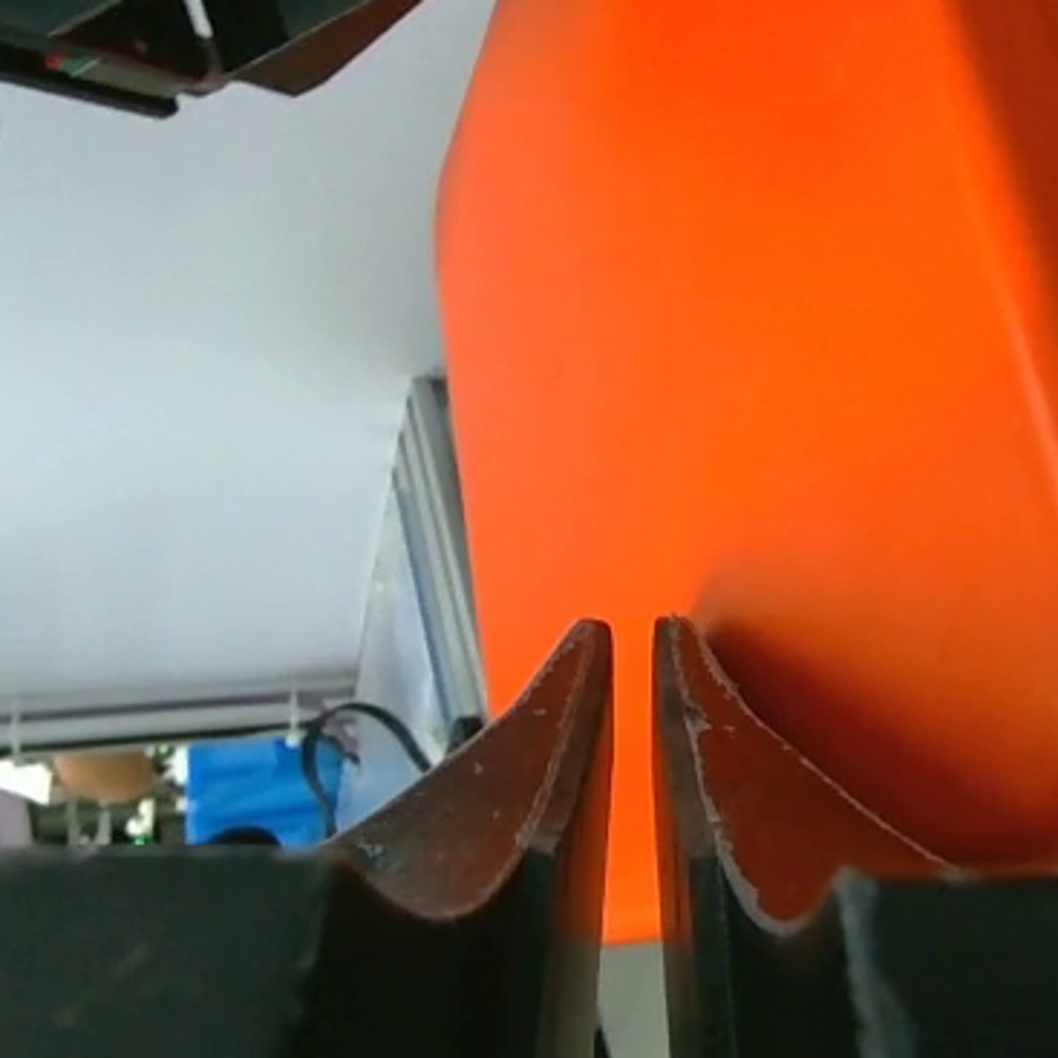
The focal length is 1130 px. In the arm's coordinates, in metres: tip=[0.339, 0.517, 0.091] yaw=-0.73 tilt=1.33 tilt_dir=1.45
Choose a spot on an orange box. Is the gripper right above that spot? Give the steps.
Orange box: pixel (970, 301)
Where the gripper would land: (670, 637)
Offset right in the image ≈ 0.063 m
Offset up in the image ≈ 0.033 m
Image right, in the arm's axes = (cos(yaw), sin(yaw)) = (cos(-0.73), sin(-0.73)) = (0.745, -0.667)
Image up, in the arm's axes = (-sin(yaw), cos(yaw)) = (0.667, 0.745)
Move = offset right · image right + offset up · image up = 0.063 · (0.745, -0.667) + 0.033 · (0.667, 0.745) = (0.069, -0.017) m
Goal = tip + move = (0.339, 0.517) + (0.069, -0.017) = (0.408, 0.500) m
Length of the move = √(0.069² + (-0.017)²) = 0.071 m
Lined up (within 0.02 m)? 0.071 ≥ 0.02, so no
